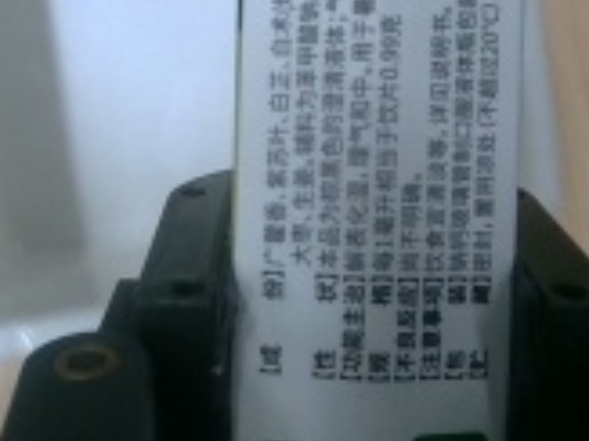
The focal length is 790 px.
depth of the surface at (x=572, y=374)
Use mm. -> 79
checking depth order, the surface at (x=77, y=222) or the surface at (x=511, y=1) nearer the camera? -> surface at (x=511, y=1)
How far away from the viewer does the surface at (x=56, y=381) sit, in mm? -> 69
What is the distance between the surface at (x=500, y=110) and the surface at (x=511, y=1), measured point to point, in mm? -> 11
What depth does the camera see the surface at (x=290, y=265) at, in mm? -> 79
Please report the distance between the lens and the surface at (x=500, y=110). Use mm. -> 80
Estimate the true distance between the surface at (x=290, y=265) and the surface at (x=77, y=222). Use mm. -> 248
